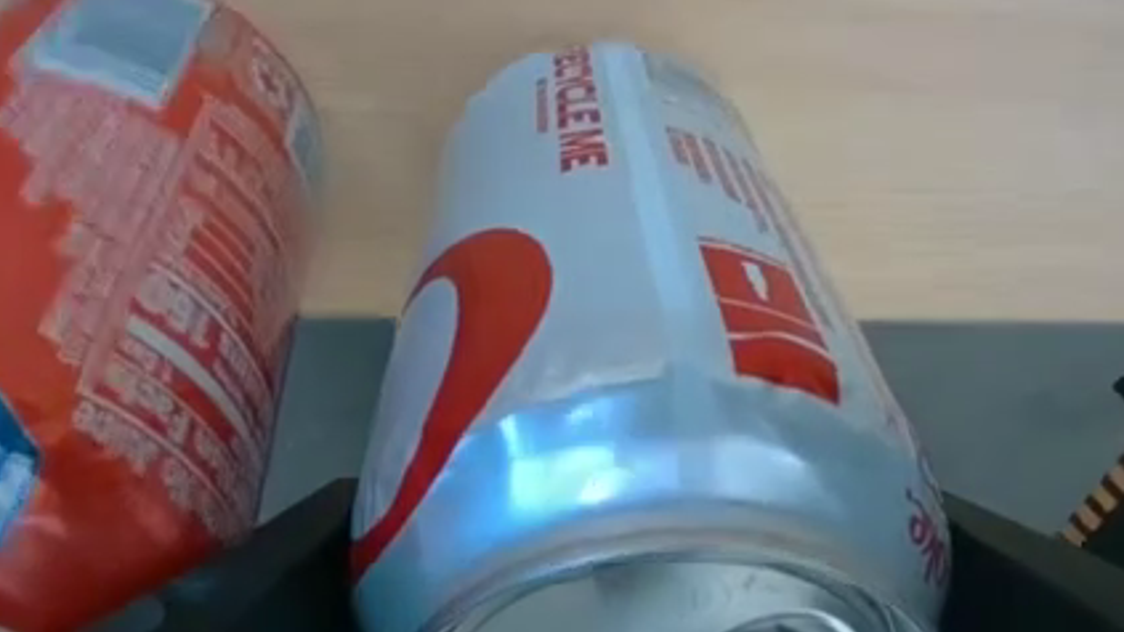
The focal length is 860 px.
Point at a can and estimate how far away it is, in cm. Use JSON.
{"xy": [652, 556], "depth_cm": 7.6}
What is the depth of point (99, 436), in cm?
7.9
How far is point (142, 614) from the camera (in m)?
0.07
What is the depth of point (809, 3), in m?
0.16
